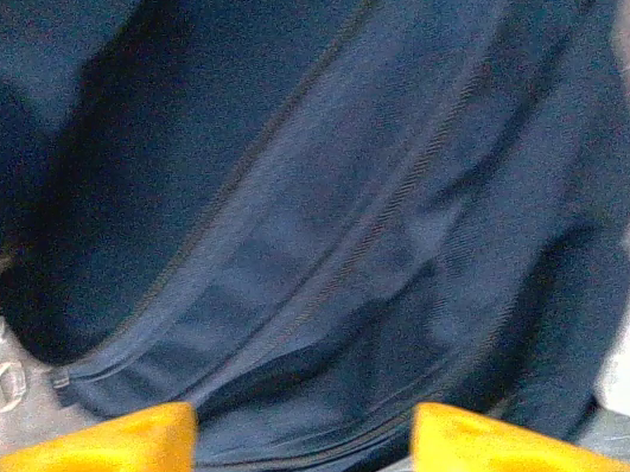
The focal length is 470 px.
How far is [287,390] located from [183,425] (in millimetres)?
93

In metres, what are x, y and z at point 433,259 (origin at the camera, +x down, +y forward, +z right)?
(0.008, 0.158, 0.040)

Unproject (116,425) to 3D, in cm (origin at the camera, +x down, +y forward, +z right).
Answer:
(3.3, 7.8, -3.4)

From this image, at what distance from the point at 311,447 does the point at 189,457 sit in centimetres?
9.2

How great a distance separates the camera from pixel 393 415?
0.16 metres

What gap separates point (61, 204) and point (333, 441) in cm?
16.9

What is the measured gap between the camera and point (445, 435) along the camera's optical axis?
0.07 m

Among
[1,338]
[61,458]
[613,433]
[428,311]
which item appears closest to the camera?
[61,458]

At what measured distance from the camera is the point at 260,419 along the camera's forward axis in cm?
17.4

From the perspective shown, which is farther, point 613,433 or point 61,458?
point 613,433

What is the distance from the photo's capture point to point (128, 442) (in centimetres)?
7.1

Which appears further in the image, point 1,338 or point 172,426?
point 1,338

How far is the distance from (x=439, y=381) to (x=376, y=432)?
29 millimetres

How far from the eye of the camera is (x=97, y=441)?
0.07 metres

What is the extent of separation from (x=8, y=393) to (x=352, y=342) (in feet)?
1.30

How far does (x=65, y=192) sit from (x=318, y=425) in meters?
0.16

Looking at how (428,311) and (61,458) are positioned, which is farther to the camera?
(428,311)

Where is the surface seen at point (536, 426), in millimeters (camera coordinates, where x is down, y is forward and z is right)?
(62, 150, 73)

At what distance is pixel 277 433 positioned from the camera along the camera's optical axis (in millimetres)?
172

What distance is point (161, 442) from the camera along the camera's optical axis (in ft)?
0.24

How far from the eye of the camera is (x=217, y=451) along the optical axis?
180 mm

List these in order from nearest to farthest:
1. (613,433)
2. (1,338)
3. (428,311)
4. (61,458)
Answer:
(61,458)
(428,311)
(613,433)
(1,338)

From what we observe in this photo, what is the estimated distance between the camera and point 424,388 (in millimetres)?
155
